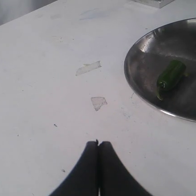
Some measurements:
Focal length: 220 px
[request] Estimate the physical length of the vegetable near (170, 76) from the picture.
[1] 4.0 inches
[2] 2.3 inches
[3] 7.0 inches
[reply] [2]
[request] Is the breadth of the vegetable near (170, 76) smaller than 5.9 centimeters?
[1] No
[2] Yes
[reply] [2]
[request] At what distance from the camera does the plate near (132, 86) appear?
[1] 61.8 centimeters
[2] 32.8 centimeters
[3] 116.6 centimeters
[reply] [2]
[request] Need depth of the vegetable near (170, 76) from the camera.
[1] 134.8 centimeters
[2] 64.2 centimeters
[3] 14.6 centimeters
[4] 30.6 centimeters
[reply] [4]
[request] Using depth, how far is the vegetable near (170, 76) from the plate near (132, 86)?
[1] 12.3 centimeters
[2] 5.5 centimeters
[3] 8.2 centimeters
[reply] [2]
